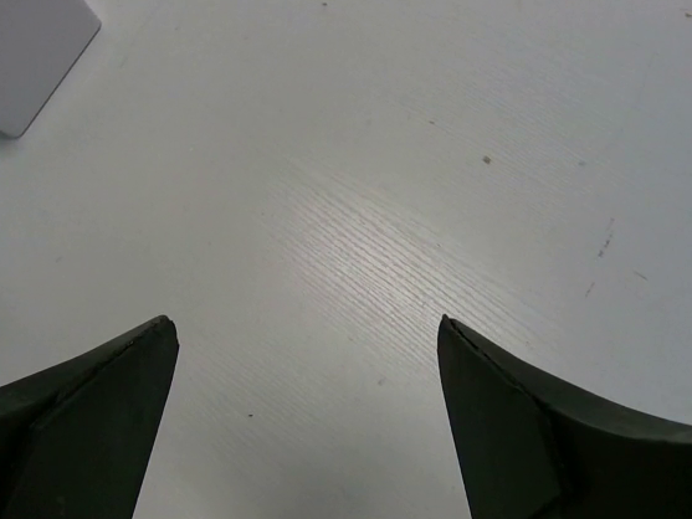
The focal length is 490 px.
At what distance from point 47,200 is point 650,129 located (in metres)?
0.517

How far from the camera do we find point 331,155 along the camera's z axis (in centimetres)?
41.5

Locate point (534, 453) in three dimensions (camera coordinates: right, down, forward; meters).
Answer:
(0.032, 0.033, 0.082)

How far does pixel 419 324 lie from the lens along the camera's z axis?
37.7cm

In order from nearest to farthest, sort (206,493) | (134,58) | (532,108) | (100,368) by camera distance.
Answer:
(100,368)
(206,493)
(532,108)
(134,58)

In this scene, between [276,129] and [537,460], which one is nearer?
[537,460]

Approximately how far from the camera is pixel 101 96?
45.2cm

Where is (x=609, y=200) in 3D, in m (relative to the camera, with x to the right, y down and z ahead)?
(0.204, -0.046, 0.385)

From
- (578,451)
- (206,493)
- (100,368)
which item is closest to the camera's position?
(578,451)

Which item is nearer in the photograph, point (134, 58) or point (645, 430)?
point (645, 430)

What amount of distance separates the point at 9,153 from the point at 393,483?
17.83 inches

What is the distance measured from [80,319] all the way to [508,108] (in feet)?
1.320

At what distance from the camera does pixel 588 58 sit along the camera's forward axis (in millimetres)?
413

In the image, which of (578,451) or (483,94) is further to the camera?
(483,94)

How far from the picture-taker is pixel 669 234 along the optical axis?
375 millimetres

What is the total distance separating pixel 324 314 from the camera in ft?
1.265

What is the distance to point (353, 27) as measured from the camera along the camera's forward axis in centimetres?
44.1

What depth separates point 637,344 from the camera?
14.16 inches

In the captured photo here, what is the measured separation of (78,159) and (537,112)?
0.405 m

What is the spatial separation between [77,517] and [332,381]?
0.293m

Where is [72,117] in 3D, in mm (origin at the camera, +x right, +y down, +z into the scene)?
(-258, -134, 450)

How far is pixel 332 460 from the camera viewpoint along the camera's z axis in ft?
1.182

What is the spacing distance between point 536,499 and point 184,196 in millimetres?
392
